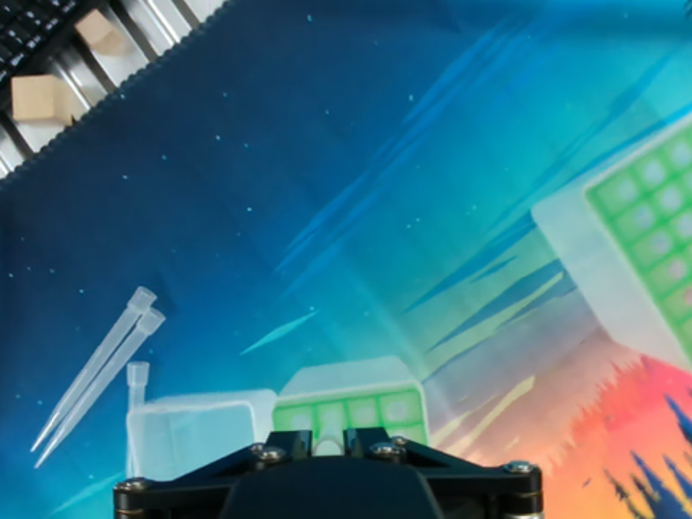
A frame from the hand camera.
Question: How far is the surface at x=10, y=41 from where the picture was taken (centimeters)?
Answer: 46.9 cm

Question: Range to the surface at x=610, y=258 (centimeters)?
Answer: 37.4 cm

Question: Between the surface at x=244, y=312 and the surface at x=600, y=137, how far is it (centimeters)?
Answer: 29.5 cm

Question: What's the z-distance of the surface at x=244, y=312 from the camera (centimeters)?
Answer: 49.1 cm

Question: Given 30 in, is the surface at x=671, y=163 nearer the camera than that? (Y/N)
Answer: Y

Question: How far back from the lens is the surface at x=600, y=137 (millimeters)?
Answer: 487 mm

